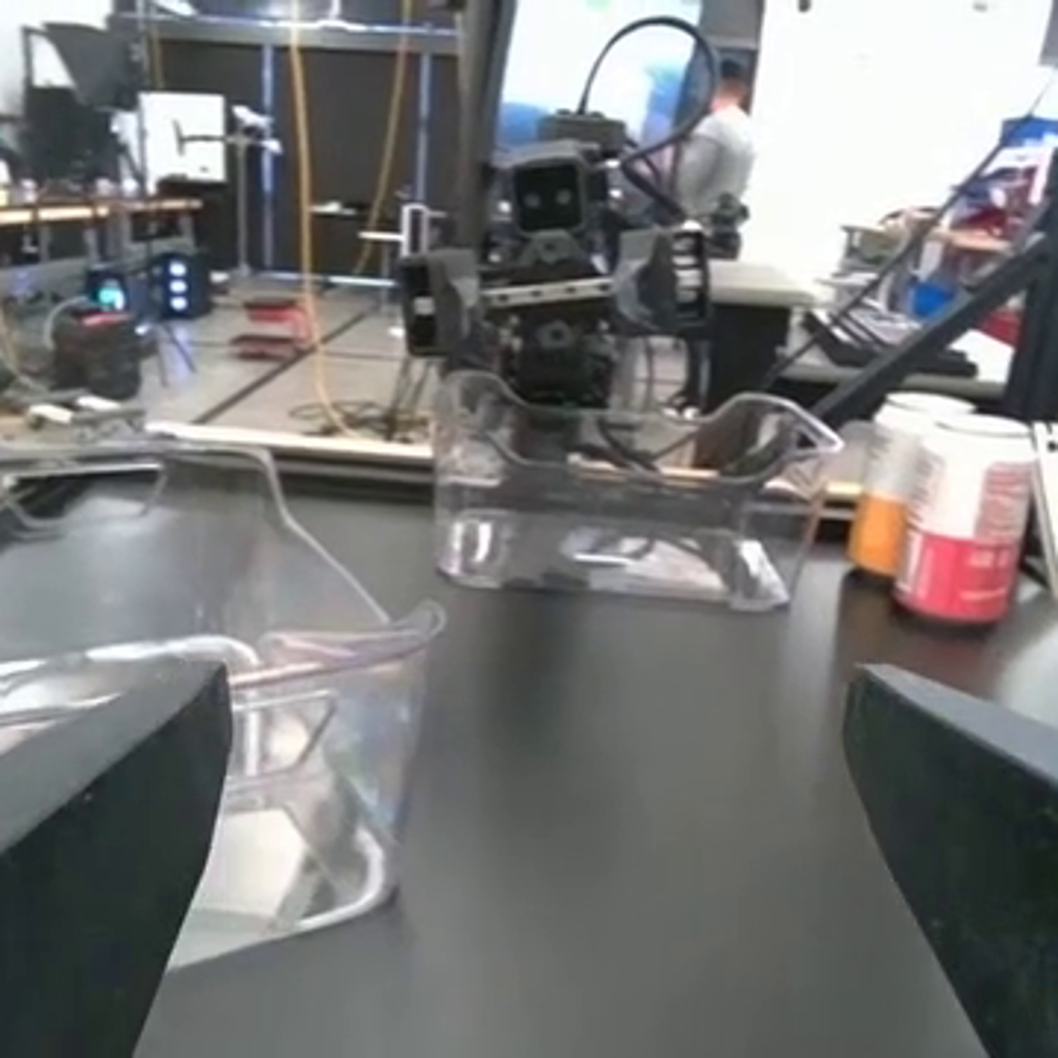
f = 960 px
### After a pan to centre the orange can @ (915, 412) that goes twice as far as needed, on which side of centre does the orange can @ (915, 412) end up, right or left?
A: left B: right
A: left

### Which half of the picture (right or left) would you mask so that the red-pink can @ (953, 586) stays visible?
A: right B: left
B: left

